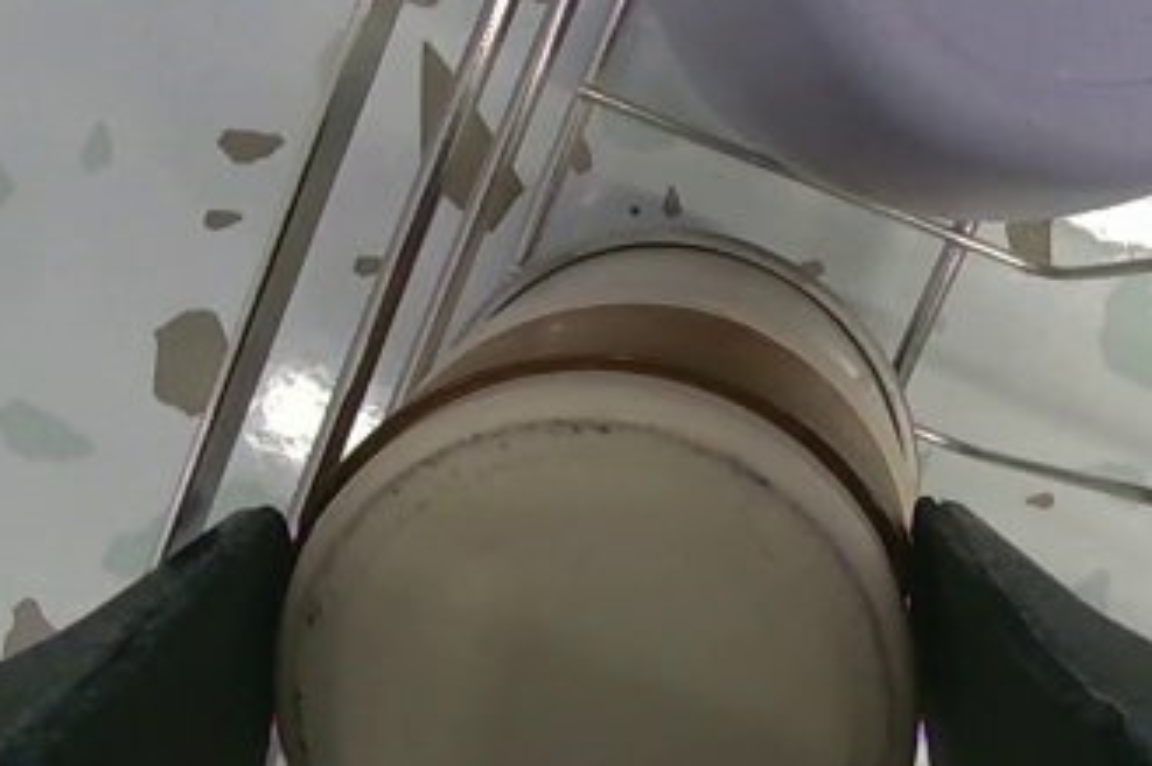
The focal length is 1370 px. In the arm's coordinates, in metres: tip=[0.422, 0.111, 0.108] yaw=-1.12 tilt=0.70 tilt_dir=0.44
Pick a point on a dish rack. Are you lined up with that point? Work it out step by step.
Dish rack: pixel (558, 29)
Spot straight below the gripper: (608, 530)
Gap right in the image ≈ -0.011 m
Gap up in the image ≈ 0.058 m
Image right, in the arm's axes = (cos(yaw), sin(yaw)) = (cos(-1.12), sin(-1.12)) = (0.436, -0.900)
Image up, in the arm's axes = (-sin(yaw), cos(yaw)) = (0.900, 0.436)
Move = gap right * image right + gap up * image up = -0.011 * (0.436, -0.900) + 0.058 * (0.900, 0.436) = (0.047, 0.035) m
Goal = tip + move = (0.422, 0.111) + (0.047, 0.035) = (0.469, 0.146) m
Length of the move = sqrt(0.047^2 + 0.035^2) = 0.059 m
Lined up (within 0.02 m)? 0.059 >= 0.02, so no
